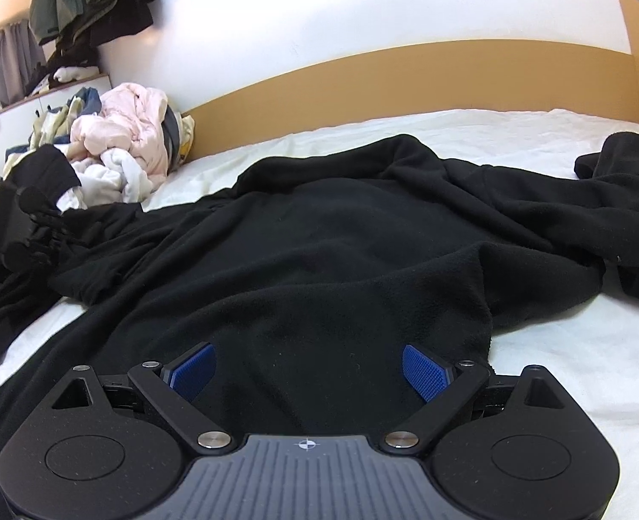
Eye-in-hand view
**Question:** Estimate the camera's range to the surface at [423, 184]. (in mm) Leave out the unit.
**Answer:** 298

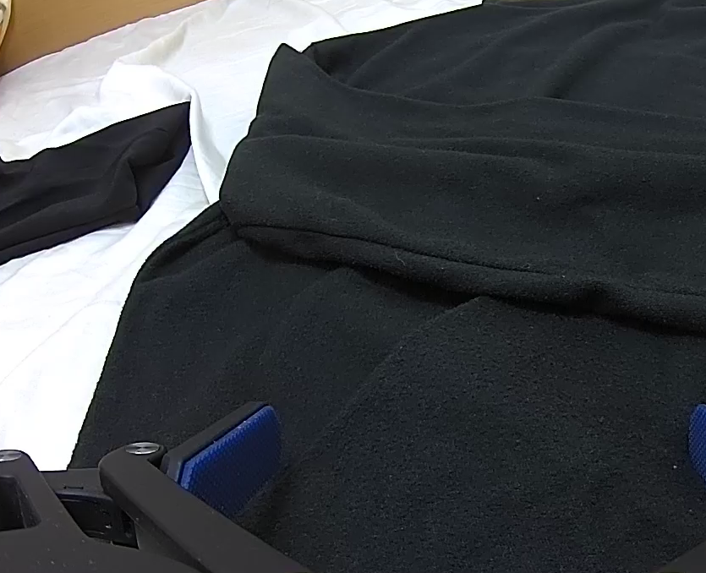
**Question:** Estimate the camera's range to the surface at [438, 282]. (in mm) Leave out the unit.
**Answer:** 190

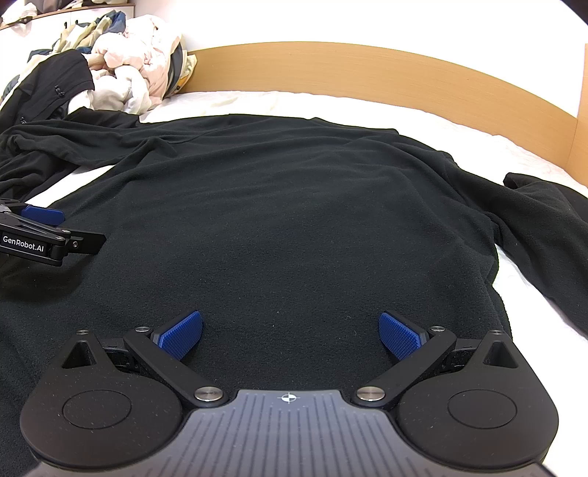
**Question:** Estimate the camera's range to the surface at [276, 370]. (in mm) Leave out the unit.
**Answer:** 127

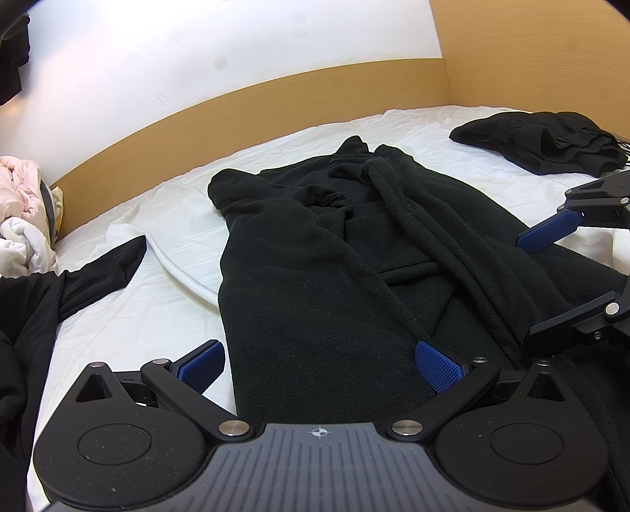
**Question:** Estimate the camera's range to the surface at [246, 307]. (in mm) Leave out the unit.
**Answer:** 185

